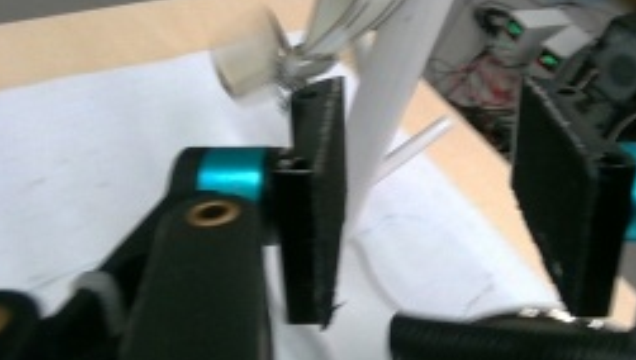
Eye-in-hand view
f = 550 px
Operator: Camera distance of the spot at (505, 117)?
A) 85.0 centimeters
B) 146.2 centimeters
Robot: B
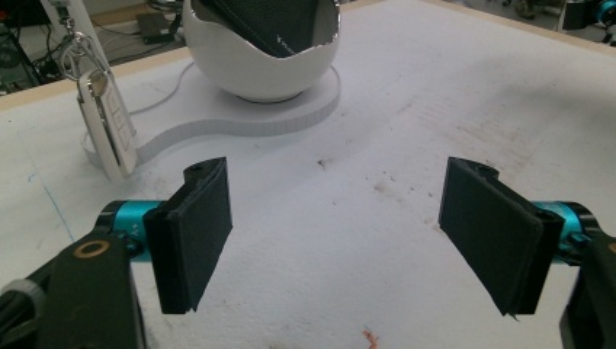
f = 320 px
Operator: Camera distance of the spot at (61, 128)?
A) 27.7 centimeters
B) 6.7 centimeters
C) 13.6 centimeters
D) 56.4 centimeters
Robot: A
